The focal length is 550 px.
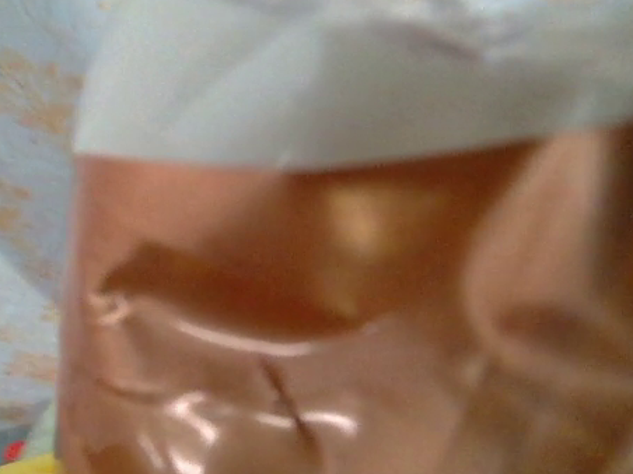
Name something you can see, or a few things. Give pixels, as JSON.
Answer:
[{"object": "brownish bottle", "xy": [352, 348]}]

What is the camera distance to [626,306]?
38.9 centimetres

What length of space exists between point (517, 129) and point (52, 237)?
34.1 cm

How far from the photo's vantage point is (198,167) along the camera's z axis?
1.168 ft

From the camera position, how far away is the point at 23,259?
14.72 inches

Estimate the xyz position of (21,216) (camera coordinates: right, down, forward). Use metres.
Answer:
(-0.194, -0.014, 0.347)

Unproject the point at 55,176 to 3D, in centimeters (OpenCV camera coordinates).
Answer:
(-16.2, -3.8, 32.9)

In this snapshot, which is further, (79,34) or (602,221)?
(602,221)

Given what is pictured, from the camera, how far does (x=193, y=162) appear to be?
1.176 feet

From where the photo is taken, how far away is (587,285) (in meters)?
0.39

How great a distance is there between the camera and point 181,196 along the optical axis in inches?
13.33

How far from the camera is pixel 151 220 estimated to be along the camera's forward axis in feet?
1.06

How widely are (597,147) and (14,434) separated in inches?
23.67

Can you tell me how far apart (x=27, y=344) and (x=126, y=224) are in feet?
0.68

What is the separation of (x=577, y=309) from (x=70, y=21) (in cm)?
35.5

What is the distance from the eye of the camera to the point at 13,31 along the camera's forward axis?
26.2cm
